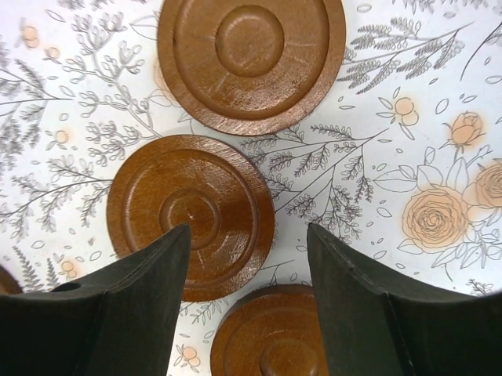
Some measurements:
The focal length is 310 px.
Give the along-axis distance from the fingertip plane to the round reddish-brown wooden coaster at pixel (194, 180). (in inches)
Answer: About 1.9 inches along the axis.
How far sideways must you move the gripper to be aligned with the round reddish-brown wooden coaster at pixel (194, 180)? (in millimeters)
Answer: My estimate is 35 millimeters left.
